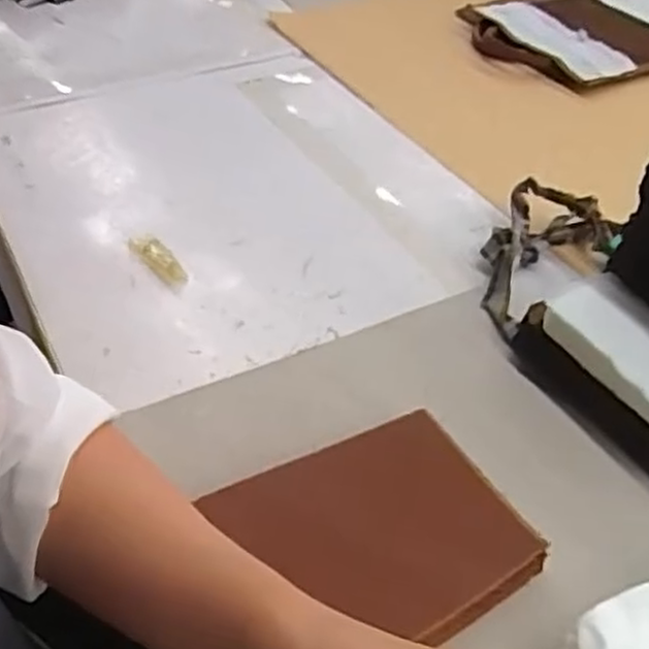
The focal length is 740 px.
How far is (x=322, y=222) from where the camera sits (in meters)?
0.719

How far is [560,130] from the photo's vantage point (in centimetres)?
98.8

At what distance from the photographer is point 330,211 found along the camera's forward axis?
0.738m

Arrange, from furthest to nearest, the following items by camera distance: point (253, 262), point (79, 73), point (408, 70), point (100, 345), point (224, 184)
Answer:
1. point (408, 70)
2. point (79, 73)
3. point (224, 184)
4. point (253, 262)
5. point (100, 345)

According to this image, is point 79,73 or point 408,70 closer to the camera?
point 79,73

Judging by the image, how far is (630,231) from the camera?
0.590 m

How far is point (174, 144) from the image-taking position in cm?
82.4

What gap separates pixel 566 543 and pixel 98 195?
1.728 ft

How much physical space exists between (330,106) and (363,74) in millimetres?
214

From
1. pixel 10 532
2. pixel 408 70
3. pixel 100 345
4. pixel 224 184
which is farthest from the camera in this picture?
pixel 408 70

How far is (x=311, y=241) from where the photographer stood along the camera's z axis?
2.250ft

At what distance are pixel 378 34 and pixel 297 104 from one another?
0.250 m

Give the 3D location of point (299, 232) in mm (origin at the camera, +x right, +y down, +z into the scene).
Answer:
(-27, -88, 700)

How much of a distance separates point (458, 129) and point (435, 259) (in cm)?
42.2

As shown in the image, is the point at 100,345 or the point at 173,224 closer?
the point at 100,345

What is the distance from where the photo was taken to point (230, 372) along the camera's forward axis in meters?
0.573

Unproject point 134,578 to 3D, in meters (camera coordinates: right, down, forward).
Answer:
(-0.084, 0.110, 0.316)

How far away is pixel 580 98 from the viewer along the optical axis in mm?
962

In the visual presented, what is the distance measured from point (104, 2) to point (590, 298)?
0.850 meters

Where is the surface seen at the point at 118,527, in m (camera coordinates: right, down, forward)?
(-0.095, 0.092, 0.328)

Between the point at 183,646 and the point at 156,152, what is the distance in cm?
61.7

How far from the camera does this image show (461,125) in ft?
3.479

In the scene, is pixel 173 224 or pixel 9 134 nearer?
pixel 173 224
